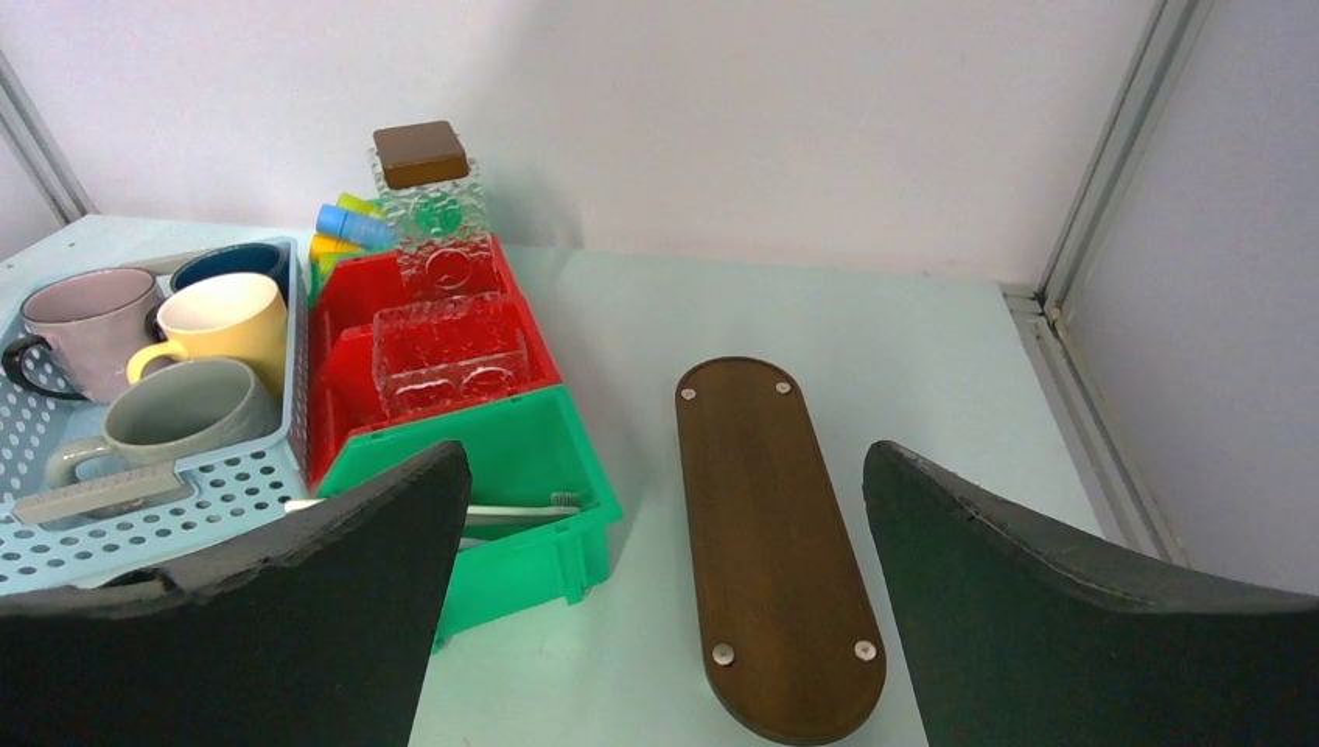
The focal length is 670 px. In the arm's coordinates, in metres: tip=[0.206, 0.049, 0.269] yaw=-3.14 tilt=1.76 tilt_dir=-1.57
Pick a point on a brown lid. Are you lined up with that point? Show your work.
Brown lid: pixel (419, 148)
Spot straight below the gripper: below the picture
Offset right in the picture ≈ -0.187 m
Offset up in the picture ≈ 0.386 m
Picture right, in the arm's axes = (cos(yaw), sin(yaw)) = (cos(-3.14), sin(-3.14)) = (-1.000, -0.002)
Picture up, in the arm's axes = (-sin(yaw), cos(yaw)) = (0.002, -1.000)
Move = offset right × picture right + offset up × picture up = -0.187 × (-1.000, -0.002) + 0.386 × (0.002, -1.000) = (0.188, -0.386) m
New position = tip + move = (0.206, 0.049) + (0.188, -0.386) = (0.394, -0.337) m
Distance to move = √(0.188² + (-0.386)²) = 0.429 m
Lined up (within 0.02 m)? 0.429 ≥ 0.02, so no
